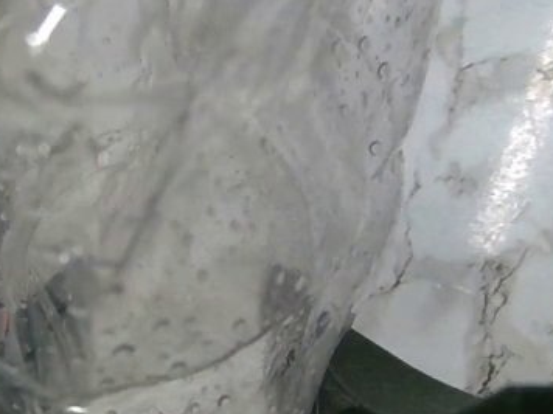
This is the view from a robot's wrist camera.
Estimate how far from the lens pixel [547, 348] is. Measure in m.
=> Maybe 0.244 m.
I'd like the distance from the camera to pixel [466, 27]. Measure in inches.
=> It's roughly 11.5 in from the lens.
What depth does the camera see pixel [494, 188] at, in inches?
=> 10.5 in, roughly.
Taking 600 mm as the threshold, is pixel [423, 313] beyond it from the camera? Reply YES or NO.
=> NO
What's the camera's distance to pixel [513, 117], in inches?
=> Roughly 10.7 in from the viewpoint.
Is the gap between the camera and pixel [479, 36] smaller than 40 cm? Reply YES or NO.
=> YES
